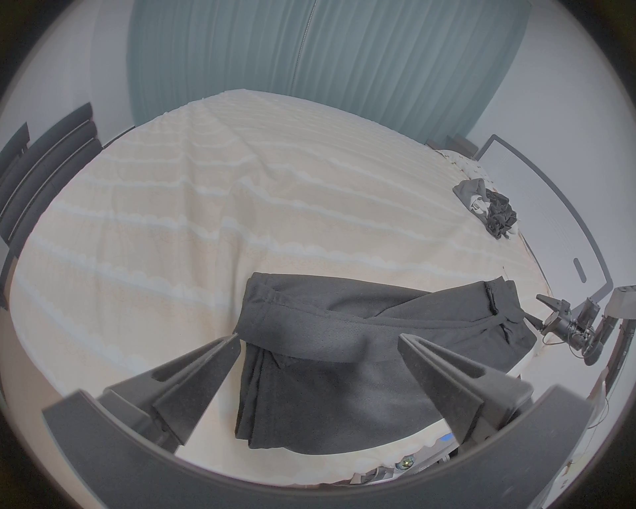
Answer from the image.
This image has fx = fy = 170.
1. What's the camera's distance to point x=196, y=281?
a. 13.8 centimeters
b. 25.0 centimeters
a
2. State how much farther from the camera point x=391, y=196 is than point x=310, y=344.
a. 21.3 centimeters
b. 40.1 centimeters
a
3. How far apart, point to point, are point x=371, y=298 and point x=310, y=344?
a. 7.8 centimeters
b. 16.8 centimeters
a
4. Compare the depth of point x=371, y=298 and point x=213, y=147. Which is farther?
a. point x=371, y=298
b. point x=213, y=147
b
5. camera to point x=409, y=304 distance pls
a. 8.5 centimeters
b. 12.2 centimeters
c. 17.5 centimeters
c
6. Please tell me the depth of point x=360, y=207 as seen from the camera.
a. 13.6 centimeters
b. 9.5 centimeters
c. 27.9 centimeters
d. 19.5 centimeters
c
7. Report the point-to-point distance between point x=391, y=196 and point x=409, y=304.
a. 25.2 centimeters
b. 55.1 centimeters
a
